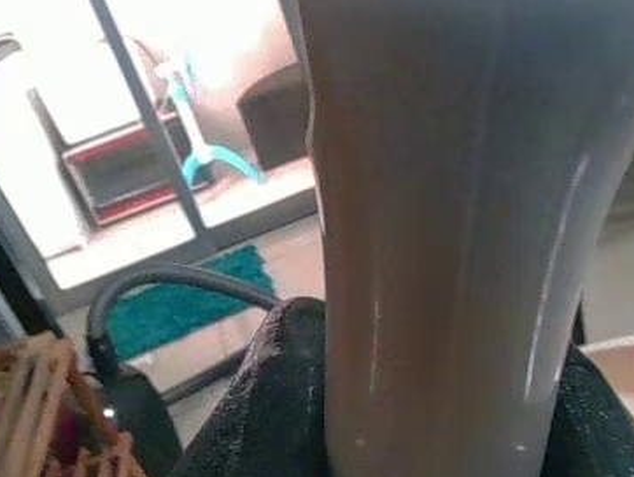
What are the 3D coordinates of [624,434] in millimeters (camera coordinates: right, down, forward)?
(27, 17, 62)

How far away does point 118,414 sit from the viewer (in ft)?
3.503

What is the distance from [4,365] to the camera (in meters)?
0.912

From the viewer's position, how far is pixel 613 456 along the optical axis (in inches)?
2.31

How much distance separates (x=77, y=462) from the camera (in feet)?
3.189

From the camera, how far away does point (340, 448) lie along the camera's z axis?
0.200ft

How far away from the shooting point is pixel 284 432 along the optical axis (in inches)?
2.41

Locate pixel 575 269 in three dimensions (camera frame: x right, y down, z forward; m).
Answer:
(0.020, 0.002, 0.053)

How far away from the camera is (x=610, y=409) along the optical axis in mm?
64

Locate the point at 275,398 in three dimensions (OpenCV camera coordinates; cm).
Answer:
(-0.4, 1.5, 6.5)

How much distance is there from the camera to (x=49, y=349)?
36.18 inches

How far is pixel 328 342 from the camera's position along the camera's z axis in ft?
0.197
